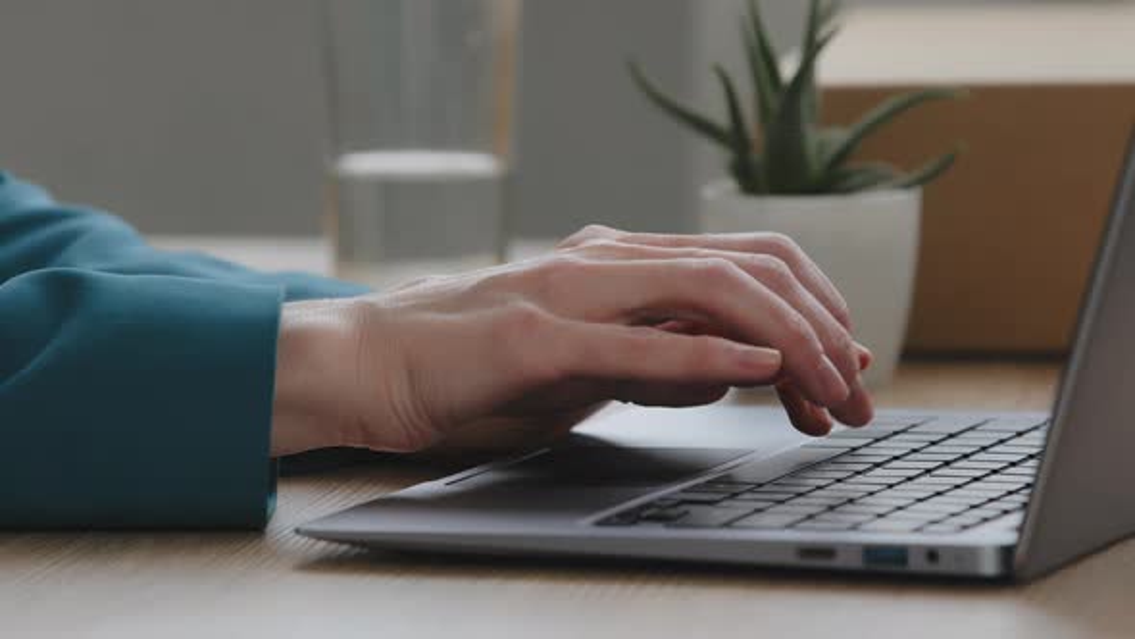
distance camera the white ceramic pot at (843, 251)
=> approx. 42.7 inches
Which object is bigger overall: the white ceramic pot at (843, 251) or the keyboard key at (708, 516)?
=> the white ceramic pot
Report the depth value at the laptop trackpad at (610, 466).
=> approx. 32.8 inches
